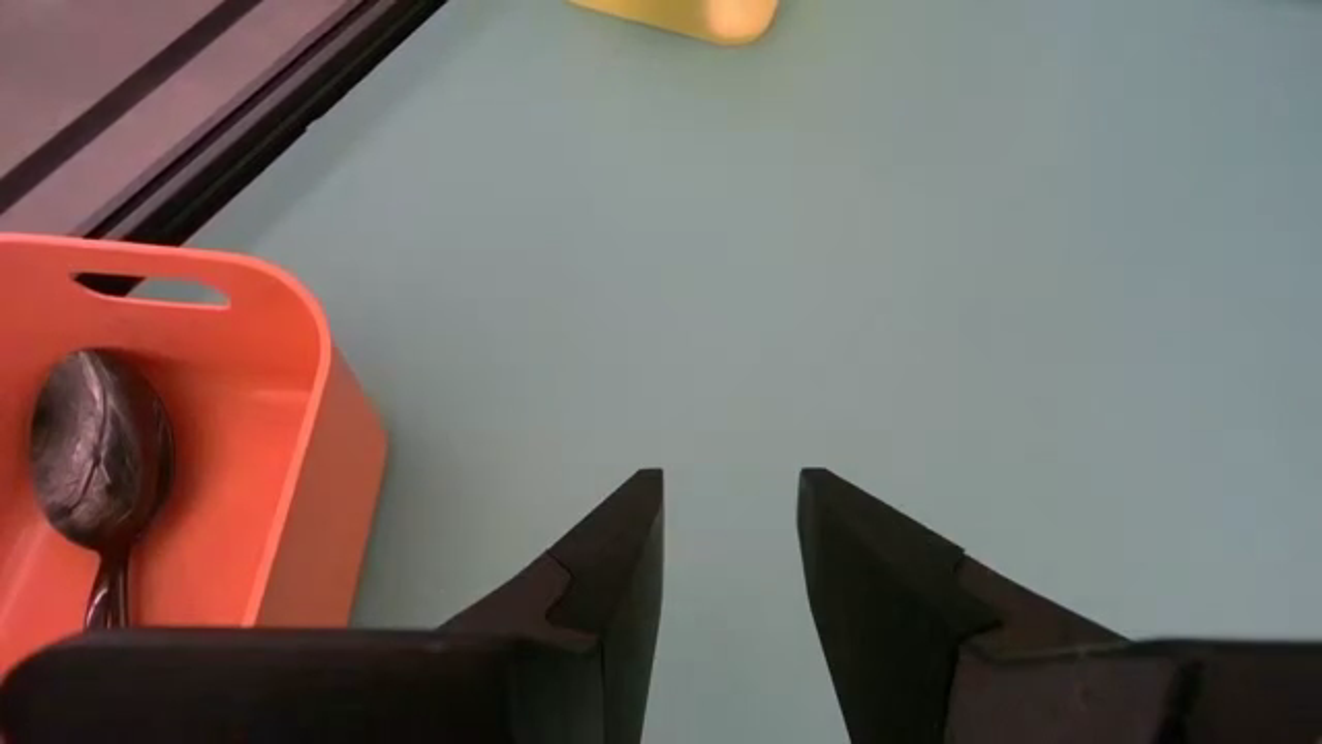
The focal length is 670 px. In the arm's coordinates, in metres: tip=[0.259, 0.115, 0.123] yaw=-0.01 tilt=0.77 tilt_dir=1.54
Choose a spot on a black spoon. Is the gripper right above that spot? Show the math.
Black spoon: pixel (104, 441)
Going straight down, the gripper lands at: (691, 591)
Gap right in the image ≈ -0.193 m
Gap up in the image ≈ 0.042 m
Image right, in the arm's axes = (cos(yaw), sin(yaw)) = (cos(-0.01), sin(-0.01)) = (1.000, -0.010)
Image up, in the arm's axes = (-sin(yaw), cos(yaw)) = (0.010, 1.000)
Move = gap right × image right + gap up × image up = -0.193 × (1.000, -0.010) + 0.042 × (0.010, 1.000) = (-0.193, 0.044) m
Goal = tip + move = (0.259, 0.115) + (-0.193, 0.044) = (0.066, 0.159) m
Distance to move = √((-0.193)² + 0.044²) = 0.198 m
Lined up (within 0.02 m)? 0.198 ≥ 0.02, so no
